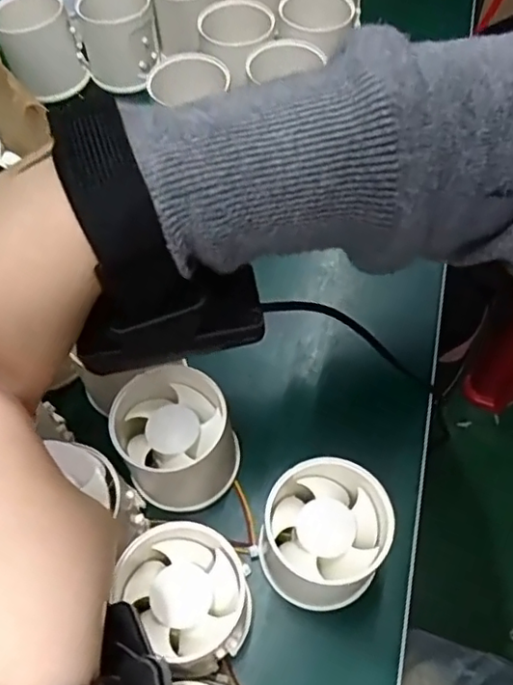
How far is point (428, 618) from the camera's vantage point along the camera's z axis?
0.94 metres

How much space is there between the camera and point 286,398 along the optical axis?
17.18 inches

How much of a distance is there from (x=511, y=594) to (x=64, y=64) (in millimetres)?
974

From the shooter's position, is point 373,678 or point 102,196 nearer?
point 102,196

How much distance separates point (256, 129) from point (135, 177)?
4.2cm

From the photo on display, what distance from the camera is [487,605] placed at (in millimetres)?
958

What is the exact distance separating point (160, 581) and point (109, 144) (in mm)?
164

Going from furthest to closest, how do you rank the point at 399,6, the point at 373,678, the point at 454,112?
the point at 399,6 → the point at 373,678 → the point at 454,112

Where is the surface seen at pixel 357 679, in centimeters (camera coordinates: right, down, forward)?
(4.6, 15.4, 26.8)

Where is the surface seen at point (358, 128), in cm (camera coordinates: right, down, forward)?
(3.3, -6.9, 20.0)

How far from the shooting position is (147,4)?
0.44m

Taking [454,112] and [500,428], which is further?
[500,428]

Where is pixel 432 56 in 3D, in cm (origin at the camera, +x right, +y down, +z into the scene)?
(5.8, -9.5, 20.7)

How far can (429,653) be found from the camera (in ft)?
1.49

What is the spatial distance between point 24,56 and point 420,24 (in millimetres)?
372

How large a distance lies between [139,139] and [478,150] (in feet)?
0.37

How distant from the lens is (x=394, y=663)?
0.27m

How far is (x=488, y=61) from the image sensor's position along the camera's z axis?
211mm

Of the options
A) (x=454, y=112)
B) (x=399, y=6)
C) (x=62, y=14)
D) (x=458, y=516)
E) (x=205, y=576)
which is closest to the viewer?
(x=454, y=112)

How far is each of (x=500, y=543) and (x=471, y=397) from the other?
265 millimetres

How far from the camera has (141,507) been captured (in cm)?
29.0

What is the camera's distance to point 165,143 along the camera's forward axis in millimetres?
191

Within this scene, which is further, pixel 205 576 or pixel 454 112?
pixel 205 576
